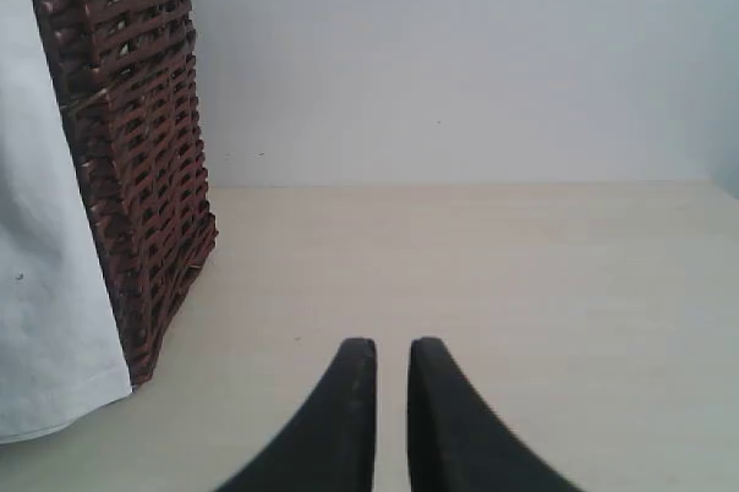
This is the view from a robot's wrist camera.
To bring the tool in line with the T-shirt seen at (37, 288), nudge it left.
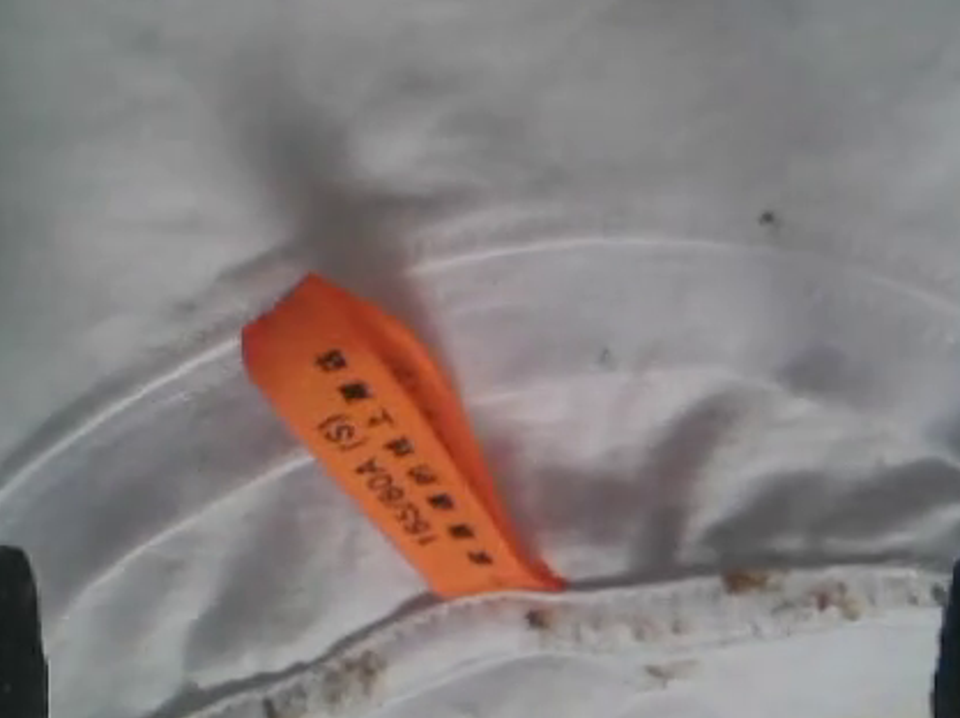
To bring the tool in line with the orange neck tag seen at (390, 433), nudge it left.
